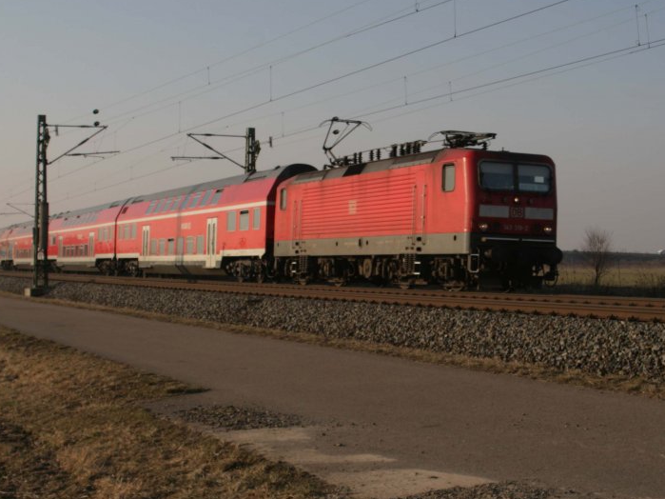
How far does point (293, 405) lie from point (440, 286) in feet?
51.1

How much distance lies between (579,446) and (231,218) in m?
28.9

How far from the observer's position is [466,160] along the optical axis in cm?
2247

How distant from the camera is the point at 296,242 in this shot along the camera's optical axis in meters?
30.8

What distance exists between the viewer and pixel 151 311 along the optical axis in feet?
90.2

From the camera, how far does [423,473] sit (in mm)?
7374

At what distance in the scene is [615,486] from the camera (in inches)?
266

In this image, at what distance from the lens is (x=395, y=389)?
455 inches

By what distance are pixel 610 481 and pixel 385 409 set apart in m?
3.61

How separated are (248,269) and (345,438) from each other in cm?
2680

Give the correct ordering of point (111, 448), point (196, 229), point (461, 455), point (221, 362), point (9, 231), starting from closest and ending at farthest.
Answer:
point (461, 455) < point (111, 448) < point (221, 362) < point (196, 229) < point (9, 231)

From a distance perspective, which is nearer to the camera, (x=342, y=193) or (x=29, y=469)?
(x=29, y=469)

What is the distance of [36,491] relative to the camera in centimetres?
900

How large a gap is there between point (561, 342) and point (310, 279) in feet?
58.6

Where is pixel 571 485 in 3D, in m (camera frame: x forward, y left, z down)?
(6.85, -1.74, 1.72)

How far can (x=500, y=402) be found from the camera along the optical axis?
10360mm

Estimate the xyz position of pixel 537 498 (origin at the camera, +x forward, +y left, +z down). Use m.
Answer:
(6.51, -1.42, 1.72)

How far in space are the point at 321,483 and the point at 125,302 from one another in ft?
79.4

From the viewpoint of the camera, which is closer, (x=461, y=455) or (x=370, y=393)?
(x=461, y=455)

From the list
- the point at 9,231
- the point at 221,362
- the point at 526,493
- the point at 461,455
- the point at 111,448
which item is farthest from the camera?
the point at 9,231

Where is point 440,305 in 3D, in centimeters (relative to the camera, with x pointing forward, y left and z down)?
(1839, -212, 109)

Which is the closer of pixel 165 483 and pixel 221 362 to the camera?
pixel 165 483

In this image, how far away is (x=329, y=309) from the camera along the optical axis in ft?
65.5
